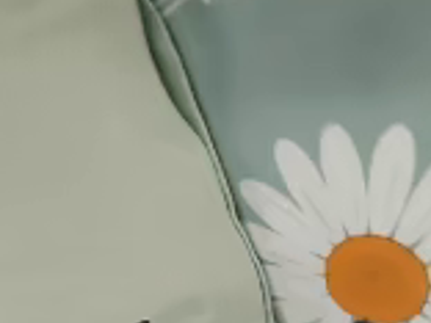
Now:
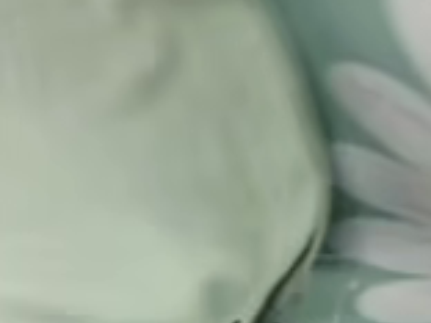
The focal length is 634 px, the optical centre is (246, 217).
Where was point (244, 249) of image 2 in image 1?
[186, 282]
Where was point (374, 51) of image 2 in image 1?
[264, 176]
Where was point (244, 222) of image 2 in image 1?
[188, 265]
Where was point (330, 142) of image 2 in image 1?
[242, 222]
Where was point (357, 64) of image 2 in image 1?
[256, 181]
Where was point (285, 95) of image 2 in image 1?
[218, 194]
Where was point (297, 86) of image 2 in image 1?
[224, 190]
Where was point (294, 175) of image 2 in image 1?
[219, 237]
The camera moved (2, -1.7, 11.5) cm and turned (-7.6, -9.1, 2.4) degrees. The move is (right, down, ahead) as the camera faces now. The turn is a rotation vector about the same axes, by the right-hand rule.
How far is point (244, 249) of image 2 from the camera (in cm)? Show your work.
Match in image 1: (186, 282)
Lens distortion: small
Without the rotation = (186, 282) rotated by (7.6, 9.1, -2.4) degrees = (288, 198)
Disparity in y = 198 − 249 = -51 px
Pixels from centre = 198 − 217 = -19 px
Depth = (focal length × move down − pixels from centre × move ahead) ÷ disparity = (634 × (-1.7) − (-19) × 11.5) ÷ (-51) = (-1077.8 − (-218.5)) ÷ (-51) = -859.3 ÷ (-51) = 16.8 cm
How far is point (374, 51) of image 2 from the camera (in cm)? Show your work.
Match in image 1: (264, 176)
Lens distortion: small
Without the rotation = (264, 176) rotated by (7.6, 9.1, -2.4) degrees = (364, 86)
Disparity in y = 86 − 51 = 35 px
Pixels from centre = 86 − 217 = -131 px
Depth = (focal length × move down − pixels from centre × move ahead) ÷ disparity = (634 × (-1.7) − (-131) × 11.5) ÷ 35 = (-1077.8 − (-1506.5)) ÷ 35 = 428.7 ÷ 35 = 12.2 cm
